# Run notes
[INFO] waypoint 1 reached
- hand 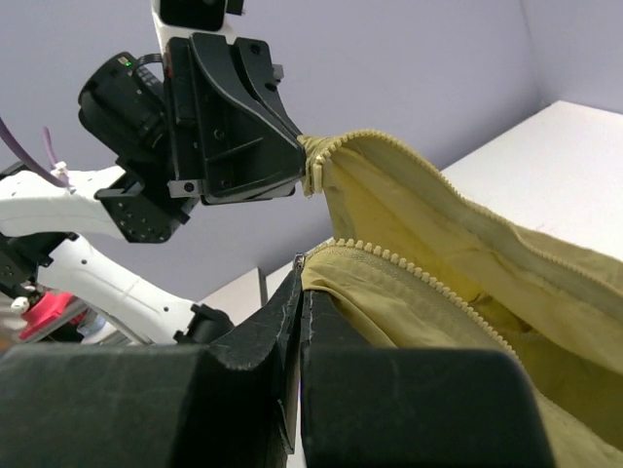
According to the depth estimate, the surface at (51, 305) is 103cm from the camera.
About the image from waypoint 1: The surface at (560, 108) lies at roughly 73cm from the camera.
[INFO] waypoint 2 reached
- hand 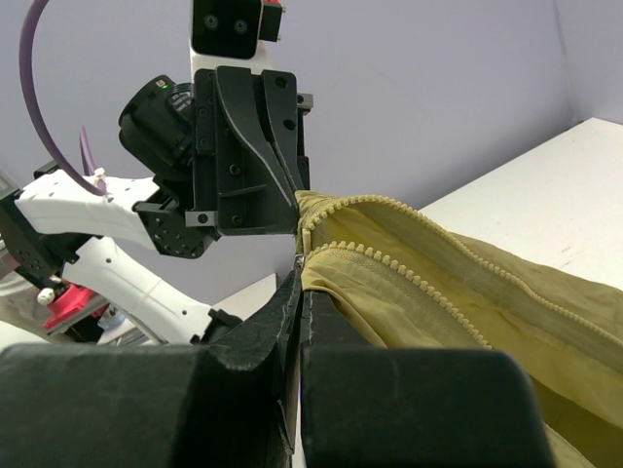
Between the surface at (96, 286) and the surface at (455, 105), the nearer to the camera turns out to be the surface at (96, 286).
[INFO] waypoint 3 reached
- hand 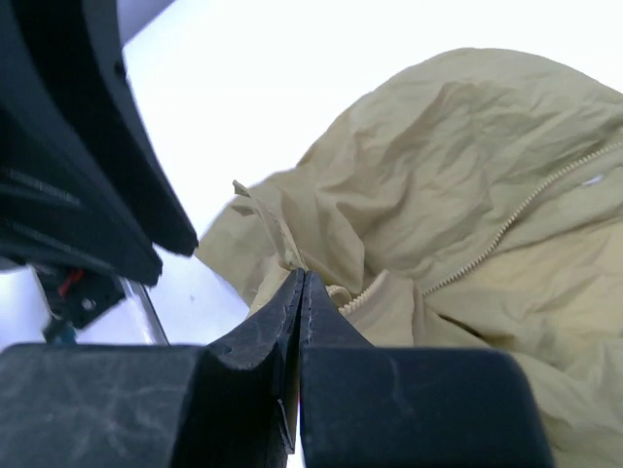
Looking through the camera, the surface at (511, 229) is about 32cm away.
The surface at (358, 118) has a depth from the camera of 33cm.
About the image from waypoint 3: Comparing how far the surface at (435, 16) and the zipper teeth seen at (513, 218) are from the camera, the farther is the surface at (435, 16).
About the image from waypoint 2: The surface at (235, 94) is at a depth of 22cm.
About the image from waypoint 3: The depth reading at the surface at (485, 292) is 31cm.
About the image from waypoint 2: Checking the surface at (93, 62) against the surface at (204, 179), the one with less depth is the surface at (204, 179).
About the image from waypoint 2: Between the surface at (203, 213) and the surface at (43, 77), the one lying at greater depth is the surface at (43, 77).
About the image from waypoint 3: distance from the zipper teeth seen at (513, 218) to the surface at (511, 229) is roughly 1cm
